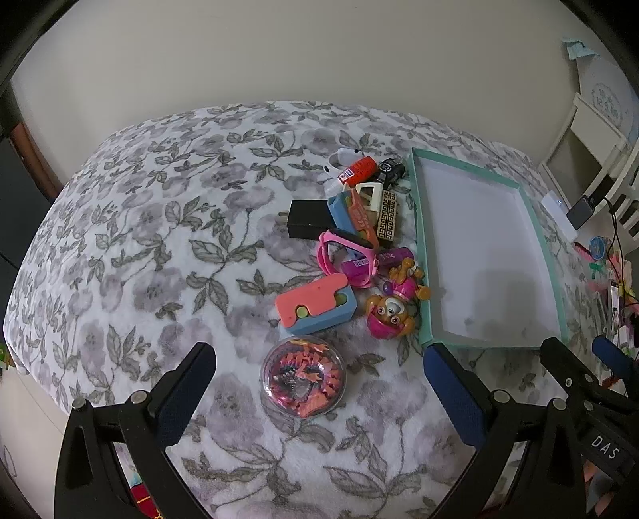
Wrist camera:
Looking at this photo, what's the depth of the surface at (402, 179) in mm?
343 mm

How far away from the viewer does the surface at (379, 374) sit in mm?
231 mm

The surface at (497, 344) vs the surface at (182, 222), which is nearer the lens?
the surface at (497, 344)

Calculate the distance from the surface at (497, 344) to the surface at (379, 374). Give it in mm.
167 mm

depth of the surface at (241, 378)
Give it in mm.
229 mm

